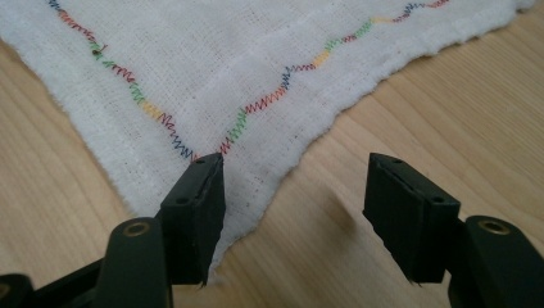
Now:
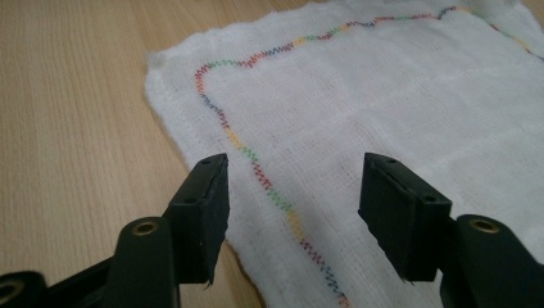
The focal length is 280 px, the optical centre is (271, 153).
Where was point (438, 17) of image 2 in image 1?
out of view
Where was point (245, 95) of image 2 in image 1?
out of view
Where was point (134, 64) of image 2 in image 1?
out of view
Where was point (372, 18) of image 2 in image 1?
out of view
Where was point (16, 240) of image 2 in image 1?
out of view
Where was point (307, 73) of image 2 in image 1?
out of view
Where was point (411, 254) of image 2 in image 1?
on the gripper
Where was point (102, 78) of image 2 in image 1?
out of view
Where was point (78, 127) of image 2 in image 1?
out of view
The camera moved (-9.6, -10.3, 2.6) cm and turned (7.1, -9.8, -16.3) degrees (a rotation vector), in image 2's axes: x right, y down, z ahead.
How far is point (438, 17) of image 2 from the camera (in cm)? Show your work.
Match in image 1: out of view, so can't triangulate
Depth by eye ≈ 21.0 cm
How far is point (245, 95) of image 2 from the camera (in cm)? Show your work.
Match in image 1: out of view, so can't triangulate
Depth by eye ≈ 15.7 cm
